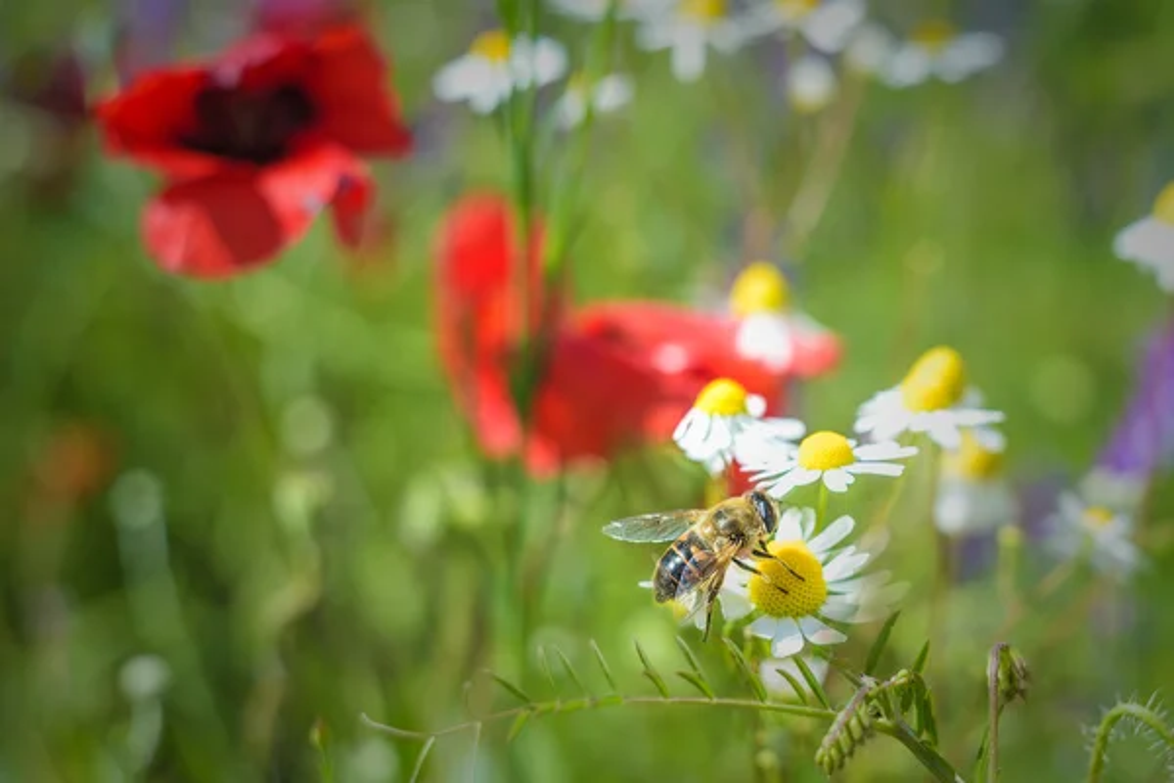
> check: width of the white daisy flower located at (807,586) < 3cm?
Yep
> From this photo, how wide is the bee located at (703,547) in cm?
The width across the bee located at (703,547) works out to 1.8cm.
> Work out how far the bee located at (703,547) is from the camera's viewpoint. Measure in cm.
Seen from the camera, the bee located at (703,547) lies at a depth of 23.2cm.
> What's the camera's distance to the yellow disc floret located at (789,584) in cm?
The yellow disc floret located at (789,584) is at a depth of 22.4cm.
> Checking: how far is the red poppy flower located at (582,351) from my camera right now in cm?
The range from the camera to the red poppy flower located at (582,351) is 33.1cm.
